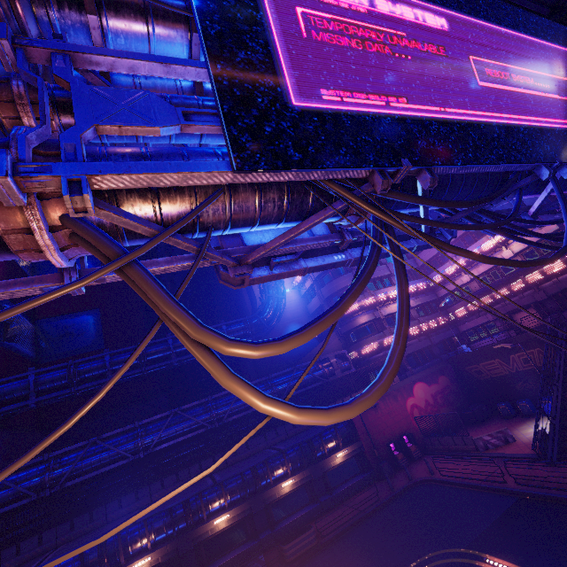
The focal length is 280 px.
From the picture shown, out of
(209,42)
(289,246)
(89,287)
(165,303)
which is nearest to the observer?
(165,303)

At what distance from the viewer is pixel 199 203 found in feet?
13.2

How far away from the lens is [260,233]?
6.49 meters

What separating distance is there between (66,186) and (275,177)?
88.9 inches

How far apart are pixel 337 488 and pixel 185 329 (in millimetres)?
25869

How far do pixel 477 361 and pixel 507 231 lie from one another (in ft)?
85.8

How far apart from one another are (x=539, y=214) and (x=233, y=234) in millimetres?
12244

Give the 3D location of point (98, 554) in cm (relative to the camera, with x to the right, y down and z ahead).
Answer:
(-1112, 1629, 1706)

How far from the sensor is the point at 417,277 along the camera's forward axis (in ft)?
123

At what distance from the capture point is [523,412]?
24.0 metres

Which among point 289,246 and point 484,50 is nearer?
point 289,246

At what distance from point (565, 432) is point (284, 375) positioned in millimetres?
18583

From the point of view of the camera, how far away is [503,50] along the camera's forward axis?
6609mm

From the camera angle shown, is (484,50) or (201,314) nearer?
(484,50)

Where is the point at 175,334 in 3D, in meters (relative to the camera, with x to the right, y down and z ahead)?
(-1.25, 0.59, 3.29)

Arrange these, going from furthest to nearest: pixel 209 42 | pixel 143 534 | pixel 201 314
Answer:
pixel 201 314 → pixel 143 534 → pixel 209 42

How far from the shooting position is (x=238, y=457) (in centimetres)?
2133

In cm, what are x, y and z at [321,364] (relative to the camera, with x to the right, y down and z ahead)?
(351, 756, 2645)

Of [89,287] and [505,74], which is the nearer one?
[505,74]

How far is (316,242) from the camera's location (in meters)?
5.88

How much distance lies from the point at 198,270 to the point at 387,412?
42201mm

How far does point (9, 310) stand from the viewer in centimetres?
261

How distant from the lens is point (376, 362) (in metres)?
28.8
